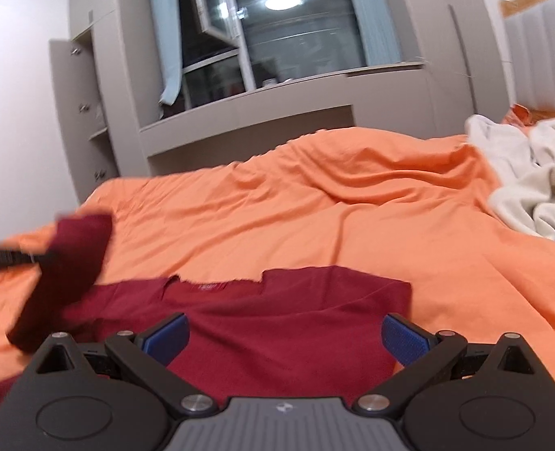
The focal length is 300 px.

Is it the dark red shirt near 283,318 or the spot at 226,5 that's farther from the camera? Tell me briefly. The spot at 226,5 is more distant.
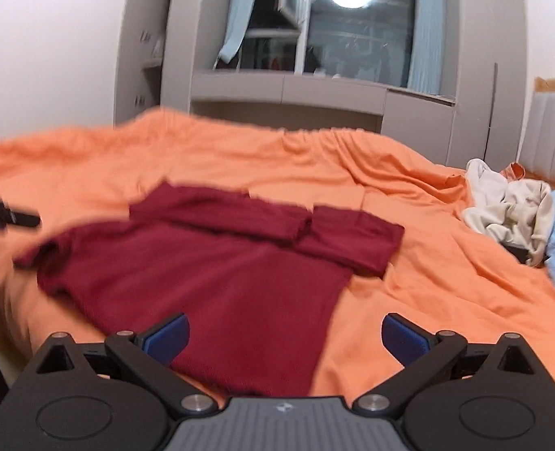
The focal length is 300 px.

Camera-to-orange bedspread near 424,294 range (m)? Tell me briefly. It's about 0.33 m away.
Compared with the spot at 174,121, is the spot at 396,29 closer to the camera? nope
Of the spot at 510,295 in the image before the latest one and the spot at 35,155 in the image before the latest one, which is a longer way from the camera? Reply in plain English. Looks like the spot at 35,155 in the image before the latest one.
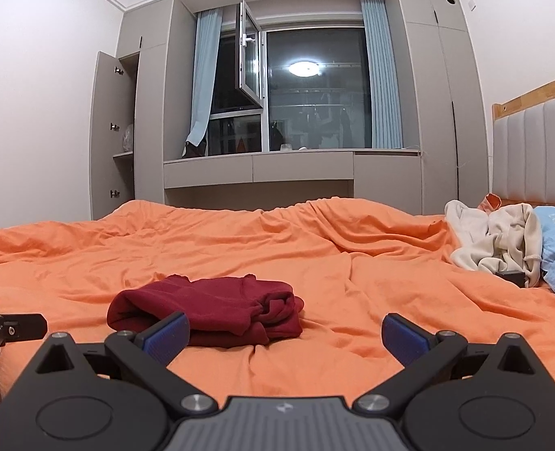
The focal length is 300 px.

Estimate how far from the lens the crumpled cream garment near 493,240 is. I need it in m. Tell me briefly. About 0.59 m from the camera.
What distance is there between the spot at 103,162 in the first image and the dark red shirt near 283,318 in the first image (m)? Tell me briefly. The distance is about 2.40 m.
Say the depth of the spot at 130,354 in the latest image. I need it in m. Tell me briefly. It's 0.07 m away.
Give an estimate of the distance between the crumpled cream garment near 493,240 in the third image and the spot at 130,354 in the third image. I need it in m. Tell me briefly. About 0.77 m.
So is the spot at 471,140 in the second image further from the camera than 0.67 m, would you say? yep
